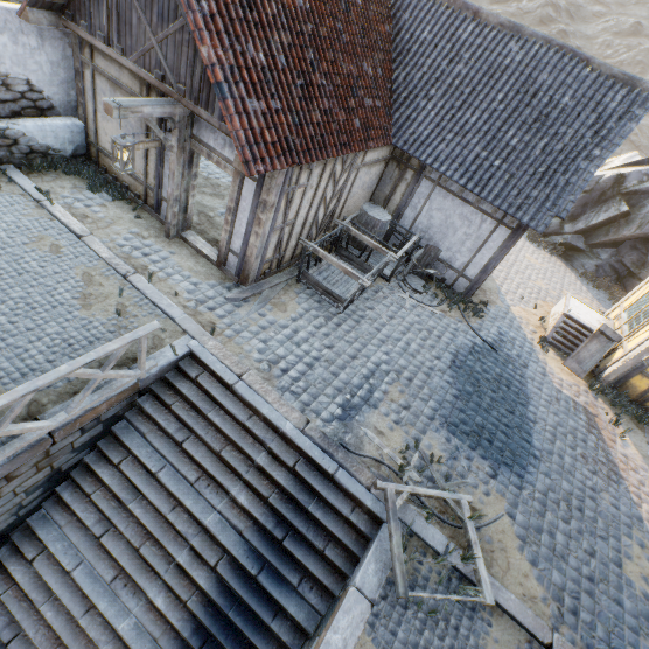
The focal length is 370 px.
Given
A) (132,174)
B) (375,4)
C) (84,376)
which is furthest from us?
(375,4)

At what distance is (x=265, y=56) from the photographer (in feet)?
20.0

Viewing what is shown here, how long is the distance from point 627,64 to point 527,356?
6502 cm

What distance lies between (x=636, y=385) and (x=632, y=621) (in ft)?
20.1

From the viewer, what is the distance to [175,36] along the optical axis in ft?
20.0

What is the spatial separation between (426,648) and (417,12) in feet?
43.8

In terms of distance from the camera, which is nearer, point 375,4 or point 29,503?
point 29,503

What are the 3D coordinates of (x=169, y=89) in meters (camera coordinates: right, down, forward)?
(-2.78, -4.22, 6.59)

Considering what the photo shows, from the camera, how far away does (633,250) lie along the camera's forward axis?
15.9m

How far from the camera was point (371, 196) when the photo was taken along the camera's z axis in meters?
11.3

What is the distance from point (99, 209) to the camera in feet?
27.8

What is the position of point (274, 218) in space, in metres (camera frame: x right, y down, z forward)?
(-0.99, -2.11, 7.38)

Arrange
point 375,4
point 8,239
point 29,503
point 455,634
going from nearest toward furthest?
point 455,634, point 29,503, point 8,239, point 375,4

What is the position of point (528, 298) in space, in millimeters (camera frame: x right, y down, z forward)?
(7010, -917, 12981)

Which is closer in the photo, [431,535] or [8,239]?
[431,535]

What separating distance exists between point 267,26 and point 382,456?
761 cm

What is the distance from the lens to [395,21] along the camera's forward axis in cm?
984

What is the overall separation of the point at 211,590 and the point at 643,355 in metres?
11.0

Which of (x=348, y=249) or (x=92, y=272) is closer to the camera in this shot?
(x=92, y=272)

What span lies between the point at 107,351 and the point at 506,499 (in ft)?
23.2

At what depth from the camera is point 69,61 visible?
8.23 m

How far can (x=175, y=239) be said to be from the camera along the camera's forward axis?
8.67 metres

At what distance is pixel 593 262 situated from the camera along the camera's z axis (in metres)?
16.4
